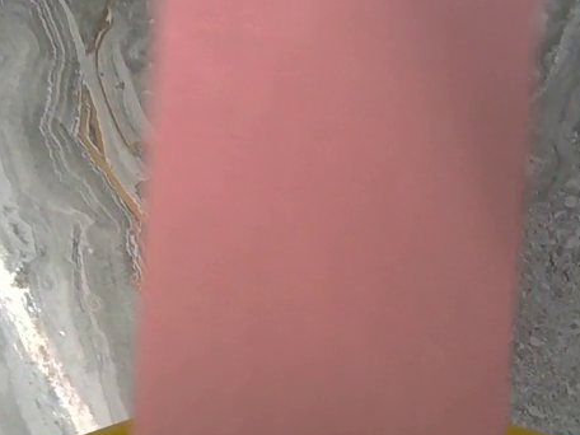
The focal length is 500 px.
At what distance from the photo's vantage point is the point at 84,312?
15.3 cm

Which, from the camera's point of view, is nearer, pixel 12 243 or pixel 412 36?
pixel 412 36

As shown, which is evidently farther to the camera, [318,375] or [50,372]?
[50,372]

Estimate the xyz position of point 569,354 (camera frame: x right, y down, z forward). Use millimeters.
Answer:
(90, 44, 157)

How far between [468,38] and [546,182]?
0.398 ft

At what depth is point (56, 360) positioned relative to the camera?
0.501 ft

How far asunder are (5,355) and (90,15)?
109 millimetres

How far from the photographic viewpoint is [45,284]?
15.3 centimetres

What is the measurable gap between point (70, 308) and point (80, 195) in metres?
0.036

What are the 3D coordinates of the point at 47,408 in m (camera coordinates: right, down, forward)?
(-0.077, 0.061, 0.152)

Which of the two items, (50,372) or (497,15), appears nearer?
(497,15)

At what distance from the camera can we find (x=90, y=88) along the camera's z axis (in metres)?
0.155

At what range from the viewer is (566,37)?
0.159m

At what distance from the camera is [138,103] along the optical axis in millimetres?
155

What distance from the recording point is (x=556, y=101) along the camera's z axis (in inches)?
6.23

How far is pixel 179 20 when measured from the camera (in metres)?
0.053

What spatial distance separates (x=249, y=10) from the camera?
0.053 m

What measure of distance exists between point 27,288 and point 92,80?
6.8 centimetres

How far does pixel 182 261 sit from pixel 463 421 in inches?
1.39

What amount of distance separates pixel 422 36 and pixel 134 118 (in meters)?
0.119

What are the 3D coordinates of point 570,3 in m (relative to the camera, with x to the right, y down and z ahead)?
(0.088, -0.067, 0.159)
